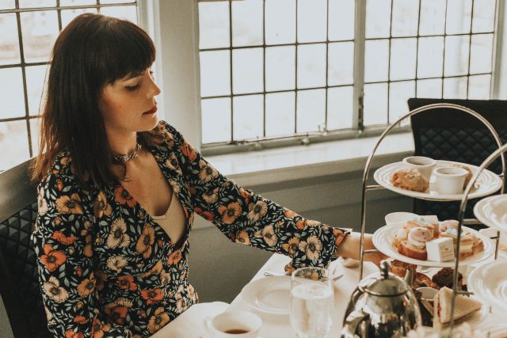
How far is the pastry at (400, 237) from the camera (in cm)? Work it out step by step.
Endpoints: (405, 228), (395, 247)
Actual span ≈ 4.5 cm
Apparent span = sqrt((405 - 395)^2 + (247 - 228)^2) = 21 px
Focal length ≈ 660 px
Depth = focal length * actual span / apparent span = 660 * 4.5 / 21 = 141.4 cm
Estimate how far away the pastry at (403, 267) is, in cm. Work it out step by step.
Endpoints: (389, 265), (416, 272)
Actual span ≈ 6.7 cm
Apparent span = sqrt((416 - 389)^2 + (272 - 265)^2) = 28 px
Depth = focal length * actual span / apparent span = 660 * 6.7 / 28 = 157.9 cm
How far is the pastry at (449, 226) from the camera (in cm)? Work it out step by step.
Endpoints: (438, 225), (458, 226)
Actual span ≈ 4.4 cm
Apparent span = sqrt((458 - 438)^2 + (226 - 225)^2) = 20 px
Depth = focal length * actual span / apparent span = 660 * 4.4 / 20 = 145.2 cm
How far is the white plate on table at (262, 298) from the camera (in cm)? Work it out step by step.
Endpoints: (240, 294), (290, 294)
Actual span ≈ 12.3 cm
Apparent span = 290 - 240 = 50 px
Depth = focal length * actual span / apparent span = 660 * 12.3 / 50 = 162.4 cm
